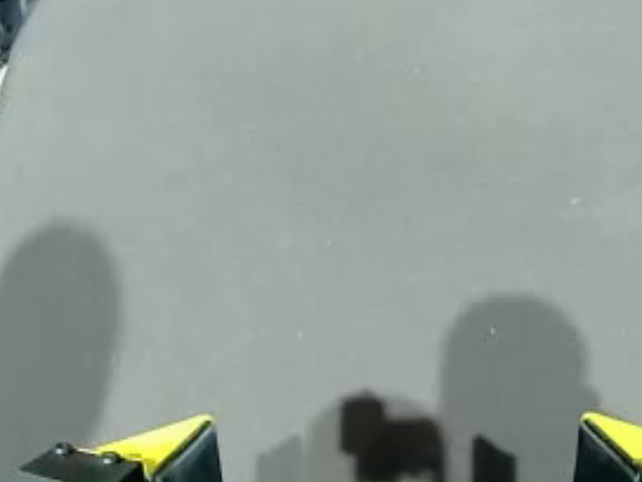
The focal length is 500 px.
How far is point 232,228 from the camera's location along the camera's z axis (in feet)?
0.943

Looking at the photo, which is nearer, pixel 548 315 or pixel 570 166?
pixel 548 315

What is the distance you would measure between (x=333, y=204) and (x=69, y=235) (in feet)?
0.604

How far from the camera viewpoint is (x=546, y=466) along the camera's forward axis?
210mm

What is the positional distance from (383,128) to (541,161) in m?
0.094

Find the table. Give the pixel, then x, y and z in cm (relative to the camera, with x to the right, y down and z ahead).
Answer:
(343,57), at (1.2, -11.9, 31.2)

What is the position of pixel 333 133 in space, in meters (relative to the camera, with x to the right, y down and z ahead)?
(0.007, -0.064, 0.294)

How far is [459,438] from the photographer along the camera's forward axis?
0.738 ft

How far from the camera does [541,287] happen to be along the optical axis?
0.240m

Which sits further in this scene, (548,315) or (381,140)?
(381,140)

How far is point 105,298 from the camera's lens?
0.955 ft

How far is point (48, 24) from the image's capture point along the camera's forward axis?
404mm

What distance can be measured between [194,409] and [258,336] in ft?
0.180

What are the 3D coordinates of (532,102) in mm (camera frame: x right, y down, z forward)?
(125, -84, 274)

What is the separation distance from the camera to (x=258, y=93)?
316 mm

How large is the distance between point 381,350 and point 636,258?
0.484ft

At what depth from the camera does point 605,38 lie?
27.9 centimetres

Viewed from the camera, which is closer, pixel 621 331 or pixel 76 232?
pixel 621 331
